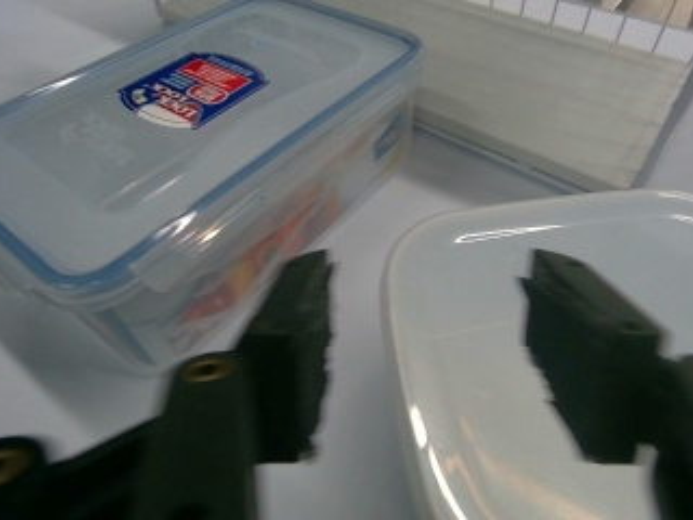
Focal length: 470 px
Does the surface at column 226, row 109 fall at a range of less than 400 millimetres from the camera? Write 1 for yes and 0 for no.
1
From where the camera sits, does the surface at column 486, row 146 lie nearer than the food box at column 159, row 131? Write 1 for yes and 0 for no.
0
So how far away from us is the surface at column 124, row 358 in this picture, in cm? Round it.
19
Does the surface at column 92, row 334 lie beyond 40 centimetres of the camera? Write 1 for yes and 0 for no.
0
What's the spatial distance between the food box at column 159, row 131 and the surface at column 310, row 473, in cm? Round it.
15
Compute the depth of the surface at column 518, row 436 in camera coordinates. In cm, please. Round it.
17
